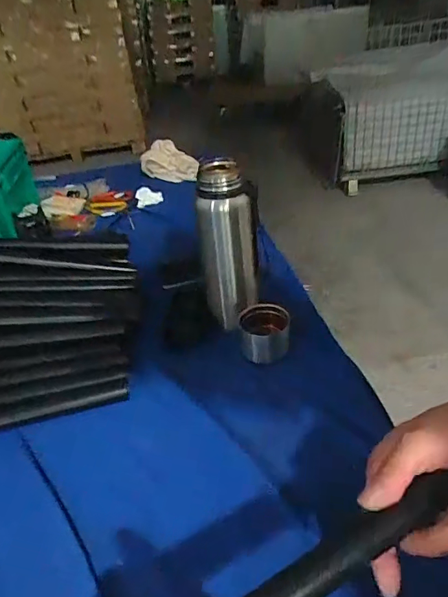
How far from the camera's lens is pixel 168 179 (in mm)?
1140

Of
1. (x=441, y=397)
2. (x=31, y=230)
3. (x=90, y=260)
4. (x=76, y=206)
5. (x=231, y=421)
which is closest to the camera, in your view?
(x=231, y=421)

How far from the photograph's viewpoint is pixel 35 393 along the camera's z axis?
0.527 meters

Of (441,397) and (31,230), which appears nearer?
(31,230)

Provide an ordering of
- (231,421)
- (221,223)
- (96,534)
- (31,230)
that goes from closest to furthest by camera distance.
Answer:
1. (96,534)
2. (231,421)
3. (221,223)
4. (31,230)

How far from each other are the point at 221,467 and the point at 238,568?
3.64 inches

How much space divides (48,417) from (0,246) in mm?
314

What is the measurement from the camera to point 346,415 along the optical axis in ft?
1.526

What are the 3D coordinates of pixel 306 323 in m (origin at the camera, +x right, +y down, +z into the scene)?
(0.109, 0.033, 0.591)

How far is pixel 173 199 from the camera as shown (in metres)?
1.037

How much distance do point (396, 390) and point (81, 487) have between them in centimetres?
134.3

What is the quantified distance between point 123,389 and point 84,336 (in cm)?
10.3

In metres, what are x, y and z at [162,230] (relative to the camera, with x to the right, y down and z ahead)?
(-0.123, -0.135, 0.888)

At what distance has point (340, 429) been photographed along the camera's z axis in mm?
450

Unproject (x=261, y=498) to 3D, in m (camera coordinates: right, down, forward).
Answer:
(0.034, 0.179, 0.398)

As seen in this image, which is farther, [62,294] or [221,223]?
[62,294]

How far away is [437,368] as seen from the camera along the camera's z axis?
1.587 metres

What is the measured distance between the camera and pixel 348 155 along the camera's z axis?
8.961ft

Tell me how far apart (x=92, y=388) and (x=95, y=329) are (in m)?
0.087

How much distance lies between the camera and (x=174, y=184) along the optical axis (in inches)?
43.77

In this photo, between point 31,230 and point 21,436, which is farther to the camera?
point 31,230

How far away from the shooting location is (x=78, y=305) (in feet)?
2.021

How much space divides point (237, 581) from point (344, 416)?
7.50 inches
